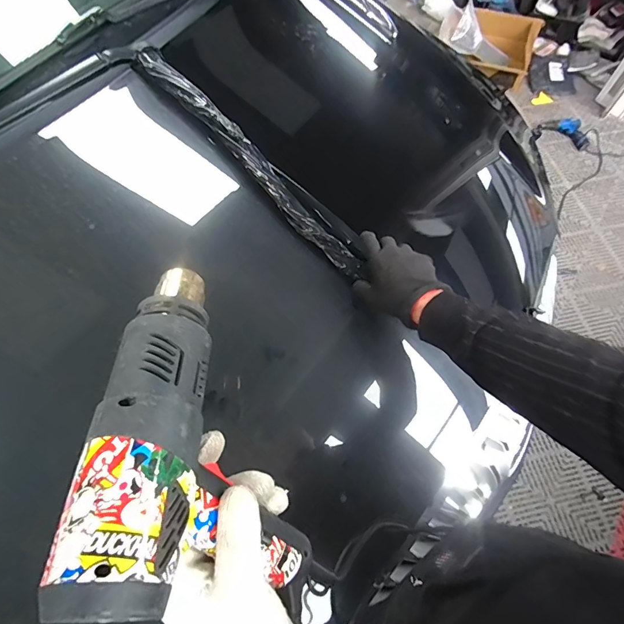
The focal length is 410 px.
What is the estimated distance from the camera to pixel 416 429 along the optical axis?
4.873 feet

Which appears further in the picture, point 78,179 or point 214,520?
point 78,179

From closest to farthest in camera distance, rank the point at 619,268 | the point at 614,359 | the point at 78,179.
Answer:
the point at 614,359 < the point at 78,179 < the point at 619,268

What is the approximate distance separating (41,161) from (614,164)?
83.93 inches

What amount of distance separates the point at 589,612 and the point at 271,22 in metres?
1.797

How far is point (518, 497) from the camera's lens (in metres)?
1.234

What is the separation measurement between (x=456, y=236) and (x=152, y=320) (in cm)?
127.7

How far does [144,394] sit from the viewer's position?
24.8 cm

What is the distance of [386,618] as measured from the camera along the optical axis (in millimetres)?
395

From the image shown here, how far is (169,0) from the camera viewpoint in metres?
0.852

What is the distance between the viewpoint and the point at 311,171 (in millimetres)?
1731

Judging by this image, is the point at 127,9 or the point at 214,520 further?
the point at 127,9

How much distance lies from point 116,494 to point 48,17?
1712 mm

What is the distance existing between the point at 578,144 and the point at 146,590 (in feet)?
7.559

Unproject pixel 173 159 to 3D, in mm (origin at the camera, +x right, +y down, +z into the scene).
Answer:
(-529, -588, 1579)

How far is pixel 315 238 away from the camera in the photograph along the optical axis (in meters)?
0.649

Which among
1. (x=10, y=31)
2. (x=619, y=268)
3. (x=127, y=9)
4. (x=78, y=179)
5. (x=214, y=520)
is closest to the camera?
(x=214, y=520)

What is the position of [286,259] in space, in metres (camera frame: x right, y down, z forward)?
(-0.041, -0.086, 0.659)

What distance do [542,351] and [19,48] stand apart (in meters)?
1.683

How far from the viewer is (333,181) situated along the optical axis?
67.56 inches

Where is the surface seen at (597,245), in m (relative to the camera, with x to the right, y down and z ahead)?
(1.141, -0.265, 1.614)

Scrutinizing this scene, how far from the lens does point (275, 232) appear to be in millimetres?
680
